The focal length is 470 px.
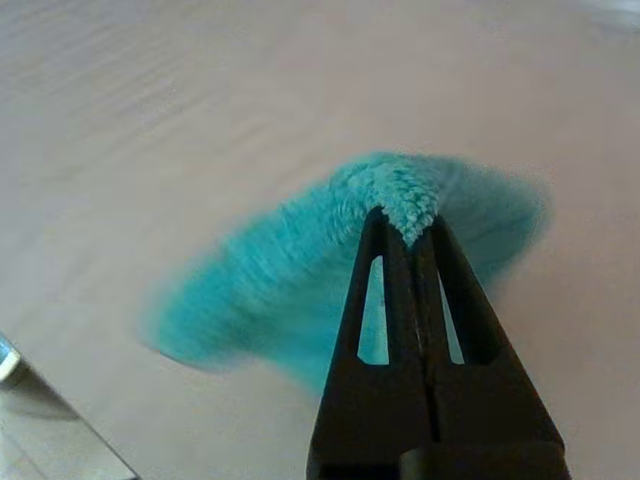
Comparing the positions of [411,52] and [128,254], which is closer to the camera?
[128,254]

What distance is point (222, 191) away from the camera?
0.987 feet

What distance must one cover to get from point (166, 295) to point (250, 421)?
0.278ft

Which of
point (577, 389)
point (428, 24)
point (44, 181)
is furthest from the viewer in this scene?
point (428, 24)

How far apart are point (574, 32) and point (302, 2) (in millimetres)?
231

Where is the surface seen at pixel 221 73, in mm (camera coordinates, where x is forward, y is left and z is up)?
(348, 70, 120)

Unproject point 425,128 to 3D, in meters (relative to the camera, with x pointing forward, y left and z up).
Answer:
(0.325, -0.075, 0.079)

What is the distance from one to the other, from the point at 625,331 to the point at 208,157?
0.282 meters

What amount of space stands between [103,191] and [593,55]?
0.381m

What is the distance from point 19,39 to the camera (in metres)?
0.365

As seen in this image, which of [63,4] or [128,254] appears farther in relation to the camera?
[63,4]

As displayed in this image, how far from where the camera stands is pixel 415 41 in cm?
36.6

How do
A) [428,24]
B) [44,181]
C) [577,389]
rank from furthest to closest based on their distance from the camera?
[428,24] → [44,181] → [577,389]

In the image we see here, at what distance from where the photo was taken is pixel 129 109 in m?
0.331

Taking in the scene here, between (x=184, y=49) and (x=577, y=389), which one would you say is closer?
(x=577, y=389)

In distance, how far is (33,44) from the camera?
1.188 ft

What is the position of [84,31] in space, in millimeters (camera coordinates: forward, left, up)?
(369, 175, 156)

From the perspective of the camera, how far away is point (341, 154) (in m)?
0.315

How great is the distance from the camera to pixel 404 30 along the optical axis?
1.223ft

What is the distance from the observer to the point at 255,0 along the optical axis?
38.7 cm

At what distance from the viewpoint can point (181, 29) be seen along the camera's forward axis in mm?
369

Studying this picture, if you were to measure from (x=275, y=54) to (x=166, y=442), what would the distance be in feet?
0.888

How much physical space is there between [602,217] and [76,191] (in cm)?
33.9
